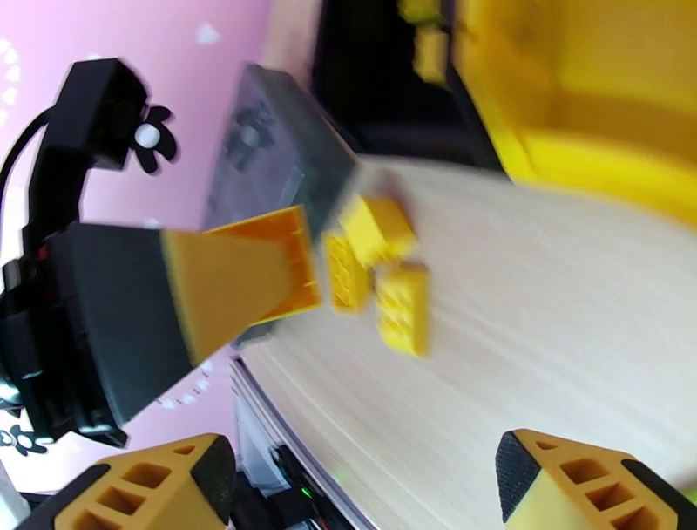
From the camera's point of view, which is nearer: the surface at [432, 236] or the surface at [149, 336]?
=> the surface at [149, 336]
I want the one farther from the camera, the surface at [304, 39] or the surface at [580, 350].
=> the surface at [304, 39]
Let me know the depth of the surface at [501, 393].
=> ~21.3 centimetres
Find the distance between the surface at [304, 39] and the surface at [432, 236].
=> ~28.5 centimetres
